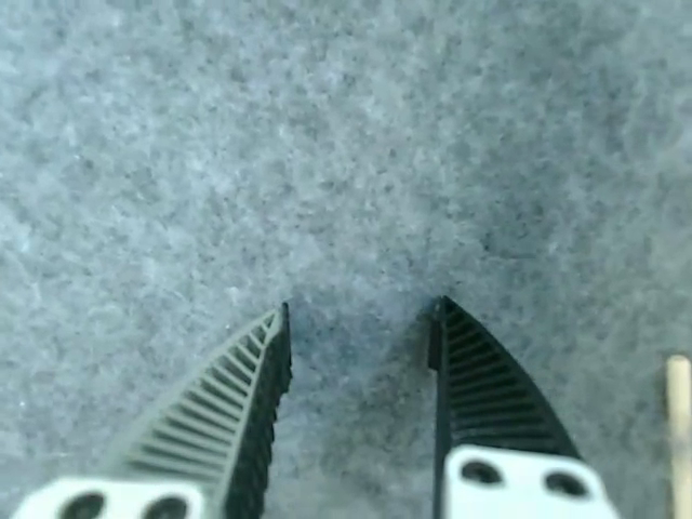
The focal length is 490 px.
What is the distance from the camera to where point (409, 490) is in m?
0.140

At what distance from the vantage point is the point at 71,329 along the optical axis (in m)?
0.123

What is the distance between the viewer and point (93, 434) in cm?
13.1

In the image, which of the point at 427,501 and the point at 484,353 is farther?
the point at 427,501

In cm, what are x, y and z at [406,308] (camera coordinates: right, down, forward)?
(1.5, 1.2, 12.5)

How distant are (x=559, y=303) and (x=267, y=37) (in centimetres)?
9.6

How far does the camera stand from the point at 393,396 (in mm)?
132

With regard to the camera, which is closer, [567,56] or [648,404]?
[567,56]

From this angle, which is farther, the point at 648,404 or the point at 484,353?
the point at 648,404

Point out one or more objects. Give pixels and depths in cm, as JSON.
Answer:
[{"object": "table", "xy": [323, 130], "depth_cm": 11.3}]

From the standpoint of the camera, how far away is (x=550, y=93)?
0.112 m

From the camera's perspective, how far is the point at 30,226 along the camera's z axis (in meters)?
0.116

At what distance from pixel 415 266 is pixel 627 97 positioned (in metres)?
0.062

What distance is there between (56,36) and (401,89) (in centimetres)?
7.6

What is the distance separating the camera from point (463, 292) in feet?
0.408

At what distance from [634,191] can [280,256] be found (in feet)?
0.287

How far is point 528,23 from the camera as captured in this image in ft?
0.355

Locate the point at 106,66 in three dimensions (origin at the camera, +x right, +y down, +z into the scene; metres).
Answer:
(-0.053, -0.043, 0.108)
